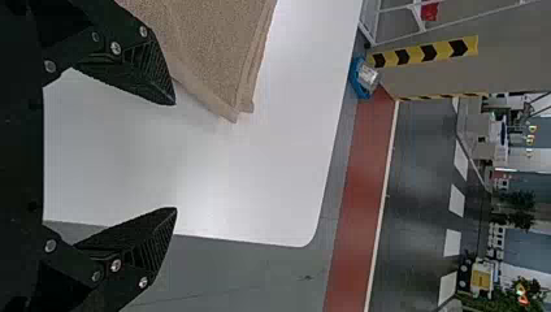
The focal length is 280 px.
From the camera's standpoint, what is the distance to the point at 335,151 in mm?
2092

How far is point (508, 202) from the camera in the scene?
11534mm

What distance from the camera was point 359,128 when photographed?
2380 millimetres

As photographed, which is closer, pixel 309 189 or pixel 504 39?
pixel 309 189

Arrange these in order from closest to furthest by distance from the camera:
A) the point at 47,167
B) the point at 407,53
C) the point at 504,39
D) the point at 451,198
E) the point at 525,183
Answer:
the point at 47,167 < the point at 504,39 < the point at 407,53 < the point at 451,198 < the point at 525,183

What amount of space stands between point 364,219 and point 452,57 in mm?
1476

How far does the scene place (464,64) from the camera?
2.06m

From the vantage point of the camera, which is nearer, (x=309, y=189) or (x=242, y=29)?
(x=242, y=29)

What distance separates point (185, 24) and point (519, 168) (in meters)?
14.75

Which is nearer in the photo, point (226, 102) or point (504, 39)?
point (226, 102)

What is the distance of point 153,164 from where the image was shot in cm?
26.6

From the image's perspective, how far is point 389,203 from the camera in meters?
3.04

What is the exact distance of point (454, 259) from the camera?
6475 mm

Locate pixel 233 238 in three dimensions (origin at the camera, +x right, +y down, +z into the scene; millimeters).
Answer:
(-56, 102, 343)

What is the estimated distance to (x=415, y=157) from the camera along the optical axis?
12.111 feet

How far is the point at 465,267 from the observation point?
7.08 meters

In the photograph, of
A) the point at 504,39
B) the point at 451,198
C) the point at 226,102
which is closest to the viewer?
the point at 226,102

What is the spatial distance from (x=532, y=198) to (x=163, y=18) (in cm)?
1501.0

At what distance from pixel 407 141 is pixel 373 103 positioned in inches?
43.85

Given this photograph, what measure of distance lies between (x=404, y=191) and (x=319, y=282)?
6.405 ft

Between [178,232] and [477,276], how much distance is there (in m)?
8.54

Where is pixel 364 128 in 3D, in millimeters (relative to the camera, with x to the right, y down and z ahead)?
(738, -233, 2455)

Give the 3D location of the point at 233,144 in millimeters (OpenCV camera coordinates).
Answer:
(-55, -12, 336)
